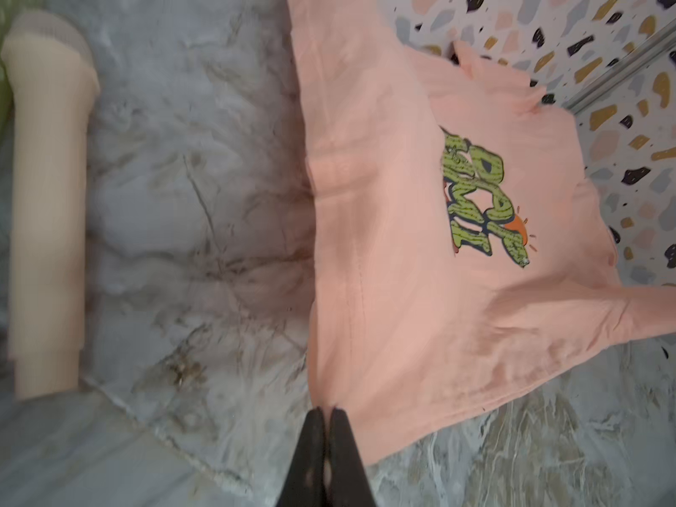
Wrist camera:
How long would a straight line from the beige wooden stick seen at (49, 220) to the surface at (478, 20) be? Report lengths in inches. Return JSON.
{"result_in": 25.0}
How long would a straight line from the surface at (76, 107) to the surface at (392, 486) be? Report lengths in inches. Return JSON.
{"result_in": 13.6}
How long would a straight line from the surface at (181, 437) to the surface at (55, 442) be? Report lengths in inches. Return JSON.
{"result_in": 2.5}
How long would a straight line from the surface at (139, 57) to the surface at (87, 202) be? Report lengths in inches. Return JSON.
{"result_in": 5.6}
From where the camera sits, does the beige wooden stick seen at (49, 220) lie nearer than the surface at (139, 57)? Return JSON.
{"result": true}
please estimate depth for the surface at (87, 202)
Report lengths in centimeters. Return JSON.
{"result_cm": 19.9}
